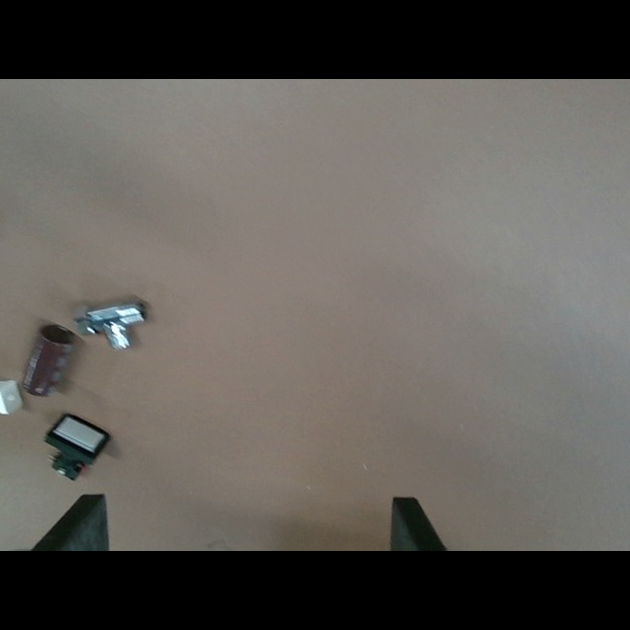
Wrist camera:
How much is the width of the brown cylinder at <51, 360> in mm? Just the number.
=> 33
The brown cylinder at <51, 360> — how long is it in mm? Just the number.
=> 66
